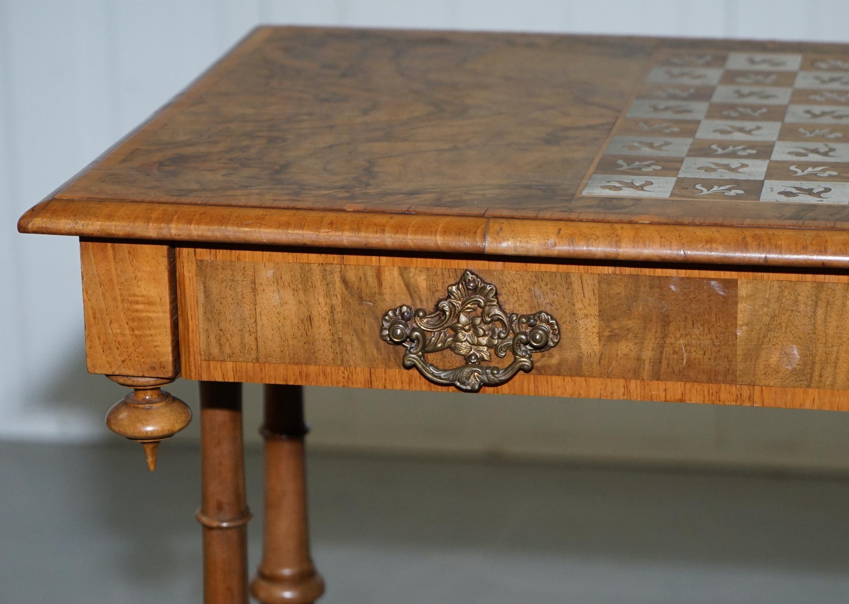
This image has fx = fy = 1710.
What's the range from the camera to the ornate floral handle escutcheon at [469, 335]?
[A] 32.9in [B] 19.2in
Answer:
A
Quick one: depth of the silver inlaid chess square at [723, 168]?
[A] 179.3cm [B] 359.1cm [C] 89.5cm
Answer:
C
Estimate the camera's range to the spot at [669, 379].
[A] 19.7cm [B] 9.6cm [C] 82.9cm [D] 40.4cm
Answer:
C
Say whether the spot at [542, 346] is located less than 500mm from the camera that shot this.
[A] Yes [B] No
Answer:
B
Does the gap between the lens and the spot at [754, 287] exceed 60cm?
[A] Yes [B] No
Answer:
A
